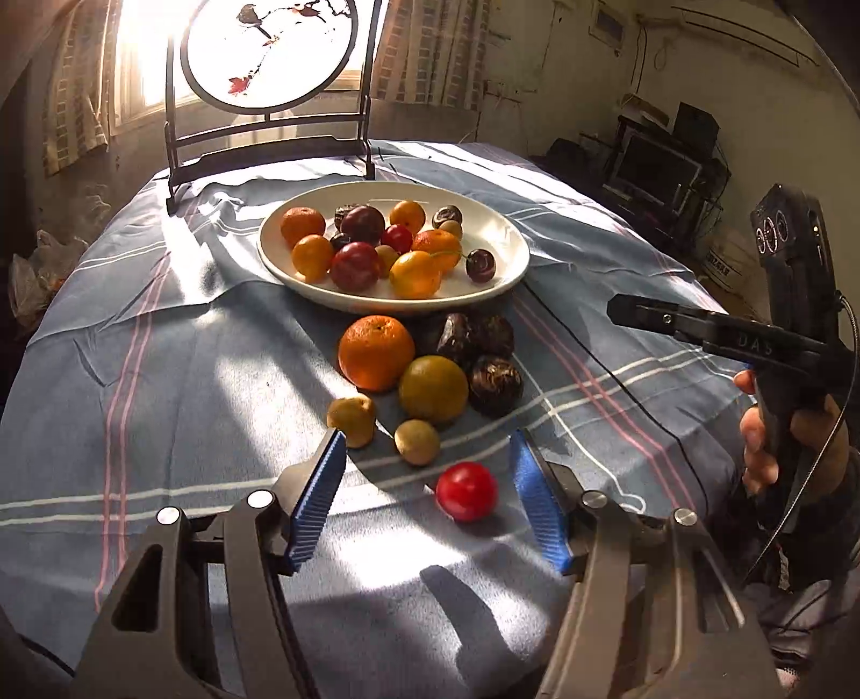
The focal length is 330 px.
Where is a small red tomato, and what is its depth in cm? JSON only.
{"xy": [467, 491], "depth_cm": 13.5}
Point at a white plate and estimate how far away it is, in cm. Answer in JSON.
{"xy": [488, 229], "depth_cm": 35.0}
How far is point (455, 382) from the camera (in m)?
0.17
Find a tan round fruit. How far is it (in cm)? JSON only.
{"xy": [416, 437], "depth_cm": 16.1}
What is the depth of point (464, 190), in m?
0.50
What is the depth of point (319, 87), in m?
0.41
